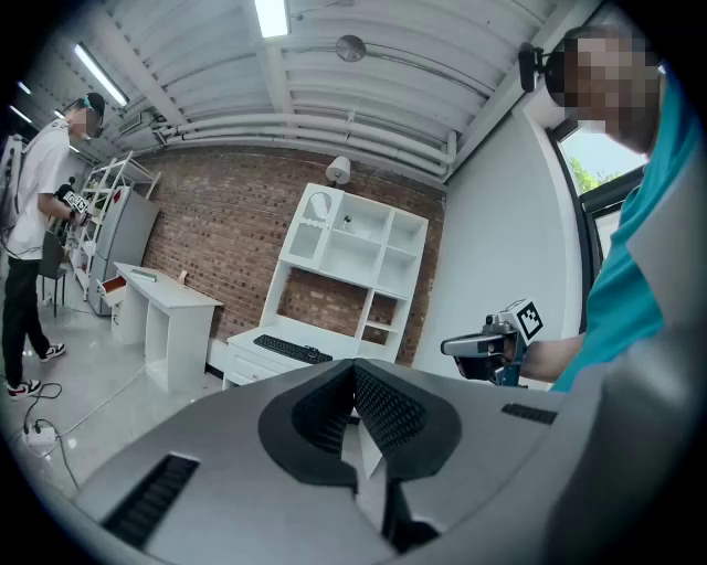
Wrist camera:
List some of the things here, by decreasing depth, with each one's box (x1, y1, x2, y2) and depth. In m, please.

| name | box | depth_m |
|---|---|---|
| black keyboard | [253, 334, 333, 364] | 0.866 |
| white desk | [223, 316, 366, 390] | 0.712 |

